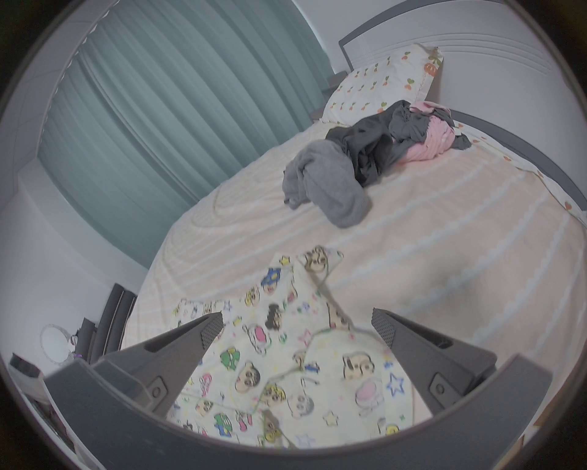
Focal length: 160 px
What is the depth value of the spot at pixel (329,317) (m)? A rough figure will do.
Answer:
Around 0.20 metres.
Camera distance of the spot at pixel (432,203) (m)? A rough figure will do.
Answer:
0.23 metres from the camera.
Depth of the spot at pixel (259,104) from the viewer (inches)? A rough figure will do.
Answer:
It's roughly 40 inches from the lens.
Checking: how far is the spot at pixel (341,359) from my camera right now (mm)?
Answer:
Approximately 154 millimetres.
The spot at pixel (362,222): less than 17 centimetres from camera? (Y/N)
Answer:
N
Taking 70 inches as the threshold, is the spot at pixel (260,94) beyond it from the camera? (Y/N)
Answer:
N
